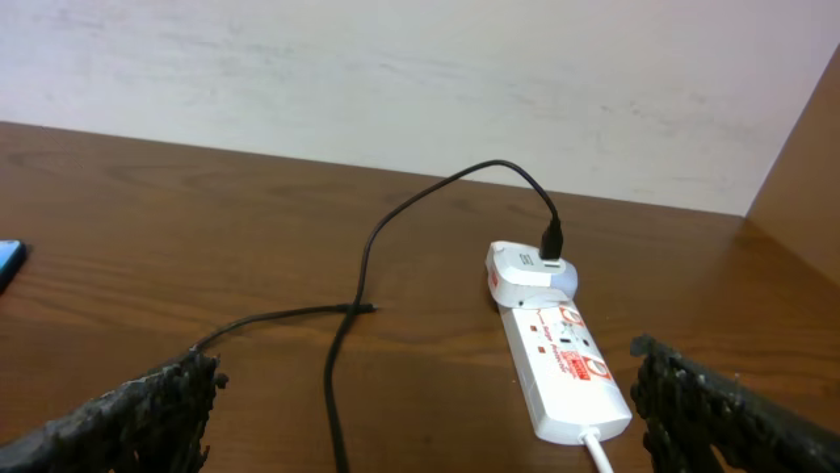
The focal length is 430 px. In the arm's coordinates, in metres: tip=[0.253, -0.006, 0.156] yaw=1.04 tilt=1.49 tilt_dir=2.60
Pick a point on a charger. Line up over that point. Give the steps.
Charger: at (344, 327)
Going straight down, the gripper lands: below the image
Gap right in the image ≈ -0.040 m
Gap up in the image ≈ 0.186 m
Image right, in the arm's axes = (cos(yaw), sin(yaw)) = (cos(1.04), sin(1.04)) = (0.506, 0.862)
Image up, in the arm's axes = (-sin(yaw), cos(yaw)) = (-0.862, 0.506)
Move = gap right · image right + gap up · image up = -0.040 · (0.506, 0.862) + 0.186 · (-0.862, 0.506) = (-0.181, 0.060) m
Goal = tip + move = (0.253, -0.006) + (-0.181, 0.060) = (0.072, 0.054) m
Distance to move = √((-0.181)² + 0.060²) = 0.191 m
Lined up already (within 0.02 m)? 0.191 ≥ 0.02, so no
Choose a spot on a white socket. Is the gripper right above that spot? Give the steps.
White socket: at (562, 354)
Going straight down, the gripper lands: below the image
Gap right in the image ≈ 0.117 m
Gap up in the image ≈ 0.156 m
Image right, in the arm's axes = (cos(yaw), sin(yaw)) = (cos(1.04), sin(1.04)) = (0.506, 0.862)
Image up, in the arm's axes = (-sin(yaw), cos(yaw)) = (-0.862, 0.506)
Move = gap right · image right + gap up · image up = 0.117 · (0.506, 0.862) + 0.156 · (-0.862, 0.506) = (-0.075, 0.180) m
Goal = tip + move = (0.253, -0.006) + (-0.075, 0.180) = (0.178, 0.174) m
Distance to move = √((-0.075)² + 0.180²) = 0.195 m
Lined up (within 0.02 m)? 0.195 ≥ 0.02, so no
